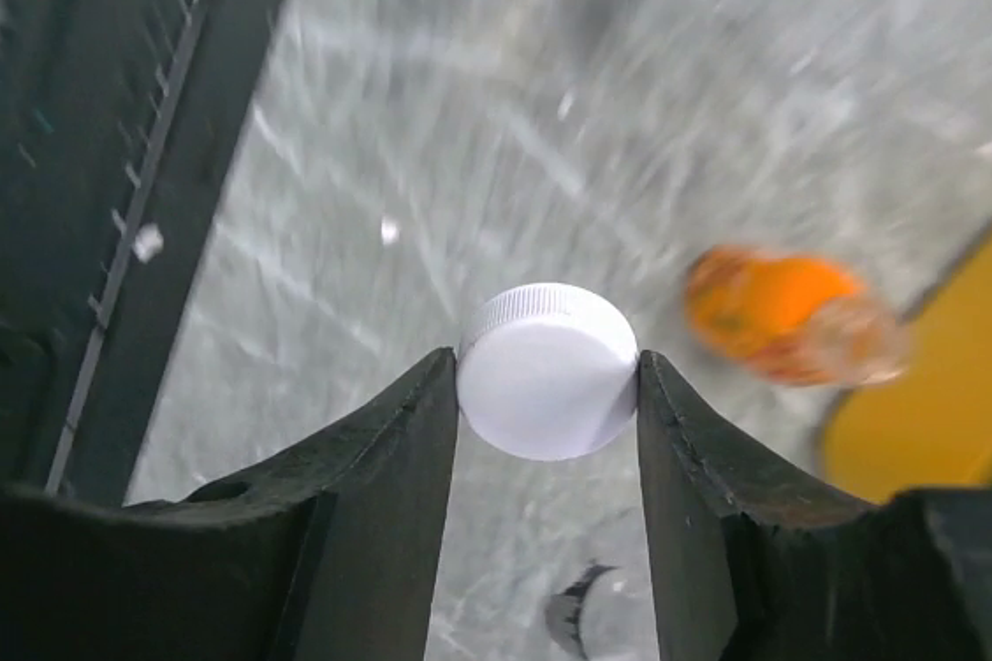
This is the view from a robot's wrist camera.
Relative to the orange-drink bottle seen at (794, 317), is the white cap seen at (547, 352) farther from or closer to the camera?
Closer
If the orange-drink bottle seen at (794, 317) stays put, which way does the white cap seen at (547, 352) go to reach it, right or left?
Right
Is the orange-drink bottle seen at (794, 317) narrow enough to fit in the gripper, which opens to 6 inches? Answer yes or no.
Yes
